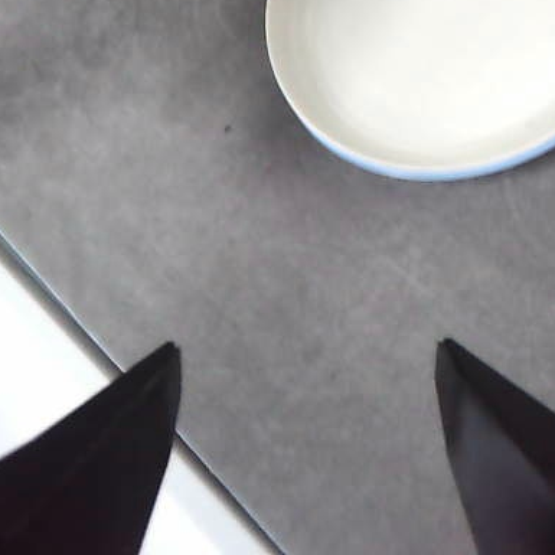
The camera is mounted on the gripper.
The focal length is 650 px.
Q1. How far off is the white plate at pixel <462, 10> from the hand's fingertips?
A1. Around 28.6 cm to the white plate at pixel <462, 10>.

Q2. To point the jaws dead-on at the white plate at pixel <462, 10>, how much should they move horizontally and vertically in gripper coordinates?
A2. The sideways and vertical offset from the gripper's axis to the white plate at pixel <462, 10> is 8.6 cm to the right and 4.3 cm up.

